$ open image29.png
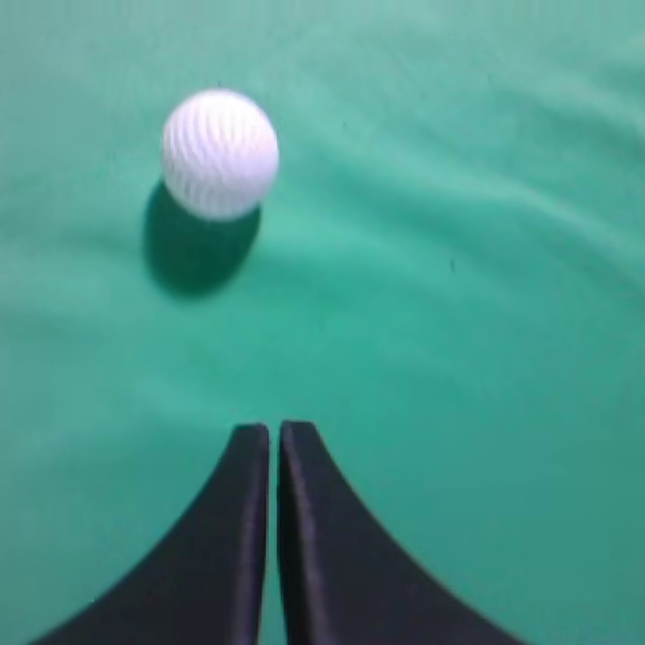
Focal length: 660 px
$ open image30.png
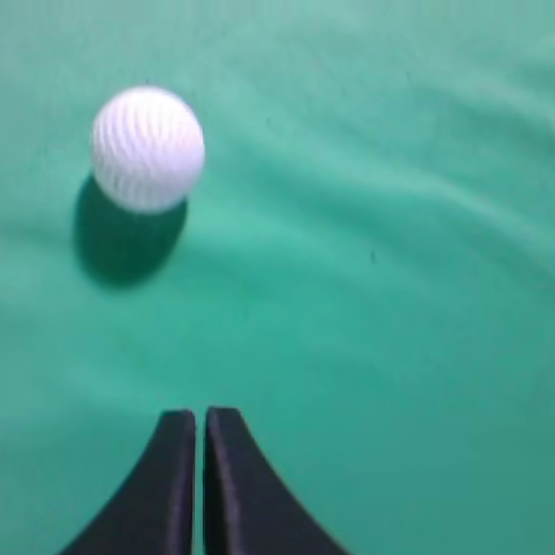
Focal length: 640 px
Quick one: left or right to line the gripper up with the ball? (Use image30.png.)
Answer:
left
